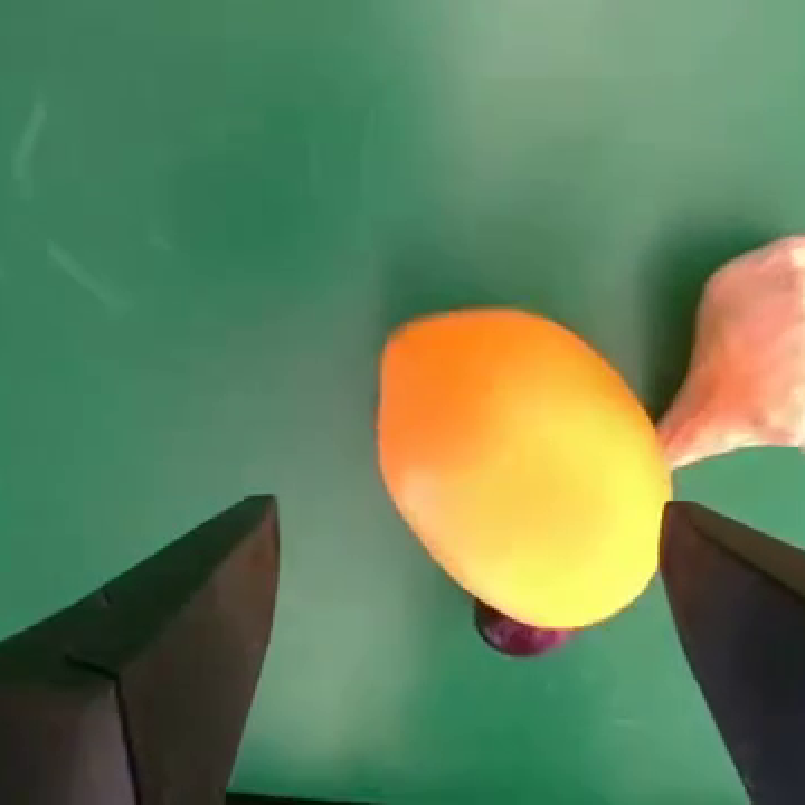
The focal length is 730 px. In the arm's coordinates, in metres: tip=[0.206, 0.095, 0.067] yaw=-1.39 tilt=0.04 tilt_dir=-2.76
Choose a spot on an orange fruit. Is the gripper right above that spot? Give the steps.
Orange fruit: at (522, 457)
Where the gripper would land: (469, 488)
Error right in the image ≈ 0.009 m
Error up in the image ≈ 0.004 m
Image right, in the arm's axes = (cos(yaw), sin(yaw)) = (cos(-1.39), sin(-1.39)) = (0.180, -0.984)
Image up, in the arm's axes = (-sin(yaw), cos(yaw)) = (0.984, 0.180)
Move = error right × image right + error up × image up = 0.009 × (0.180, -0.984) + 0.004 × (0.984, 0.180) = (0.006, -0.008) m
Goal = tip + move = (0.206, 0.095) + (0.006, -0.008) = (0.212, 0.087) m
Distance to move = √(0.006² + (-0.008)²) = 0.010 m
Lined up (within 0.02 m)? 0.010 < 0.02, so yes
